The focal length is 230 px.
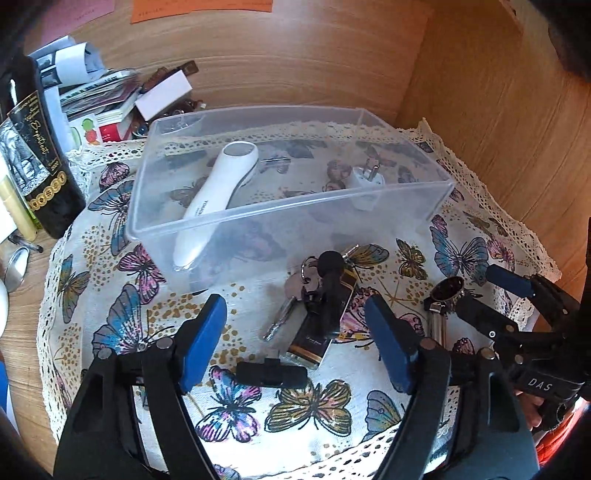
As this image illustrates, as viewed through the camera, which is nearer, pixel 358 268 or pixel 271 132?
pixel 358 268

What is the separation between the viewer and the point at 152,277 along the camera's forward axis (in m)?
0.15

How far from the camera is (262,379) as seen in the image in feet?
0.38

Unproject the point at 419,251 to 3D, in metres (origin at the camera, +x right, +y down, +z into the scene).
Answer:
(0.126, 0.013, 0.207)

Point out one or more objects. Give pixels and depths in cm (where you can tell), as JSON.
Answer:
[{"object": "dark-and-gold packet", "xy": [321, 325], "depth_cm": 13.9}, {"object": "black microphone", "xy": [329, 292], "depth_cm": 14.3}, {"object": "wine bottle", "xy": [37, 159]}, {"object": "white plug adapter", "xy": [366, 185]}, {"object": "small black clip", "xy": [272, 374], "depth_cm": 11.8}, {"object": "clear plastic box", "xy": [259, 214]}]

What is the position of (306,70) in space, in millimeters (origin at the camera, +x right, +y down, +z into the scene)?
(18, -282, 305)

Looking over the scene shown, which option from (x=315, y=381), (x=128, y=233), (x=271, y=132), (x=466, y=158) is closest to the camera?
(x=128, y=233)

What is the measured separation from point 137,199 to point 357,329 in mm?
164

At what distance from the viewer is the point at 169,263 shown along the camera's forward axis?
0.11 meters

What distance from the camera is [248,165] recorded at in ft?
0.66

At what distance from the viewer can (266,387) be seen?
116mm

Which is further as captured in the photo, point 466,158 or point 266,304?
point 466,158

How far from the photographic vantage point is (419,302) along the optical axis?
17.0 centimetres

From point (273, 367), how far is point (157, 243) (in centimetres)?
9.5

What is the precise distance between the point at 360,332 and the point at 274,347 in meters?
0.06

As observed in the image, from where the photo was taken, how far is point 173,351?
0.07 m

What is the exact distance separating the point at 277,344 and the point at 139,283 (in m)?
0.11

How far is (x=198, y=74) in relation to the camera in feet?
0.82
